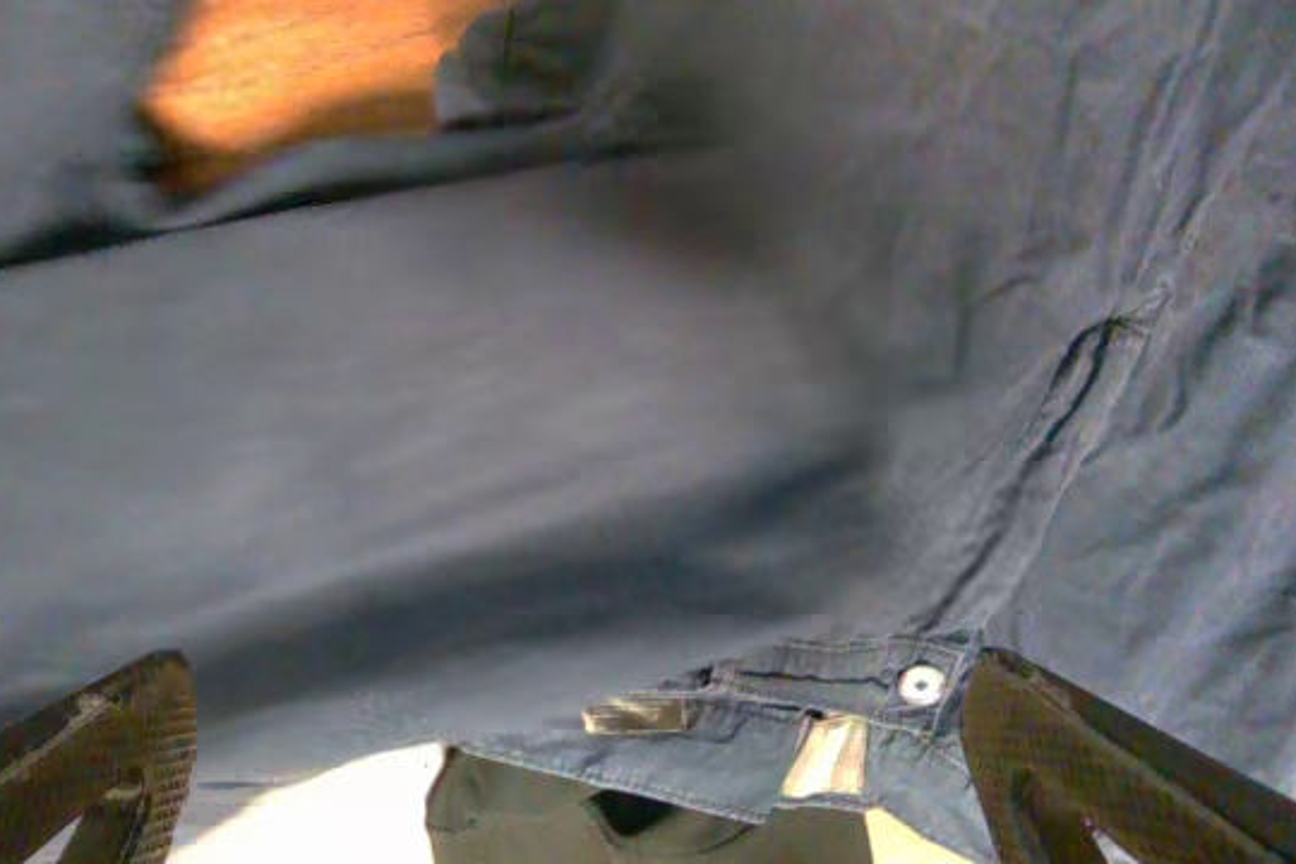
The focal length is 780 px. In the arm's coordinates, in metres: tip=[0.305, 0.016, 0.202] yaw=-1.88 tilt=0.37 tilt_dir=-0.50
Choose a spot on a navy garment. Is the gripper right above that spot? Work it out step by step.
Navy garment: pixel (514, 416)
Going straight down, the gripper lands at: (537, 497)
Gap right in the picture: about -0.008 m
Gap up in the picture: about 0.028 m
Picture right, in the arm's axes = (cos(yaw), sin(yaw)) = (cos(-1.88), sin(-1.88)) = (-0.304, -0.953)
Picture up, in the arm's axes = (-sin(yaw), cos(yaw)) = (0.953, -0.304)
Move = gap right * picture right + gap up * picture up = -0.008 * (-0.304, -0.953) + 0.028 * (0.953, -0.304) = (0.029, -0.001) m
Target = tip + move = (0.305, 0.016) + (0.029, -0.001) = (0.334, 0.015) m
Distance to move = sqrt(0.029^2 + (-0.001)^2) = 0.029 m
Lined up (within 0.02 m)? 0.029 >= 0.02, so no
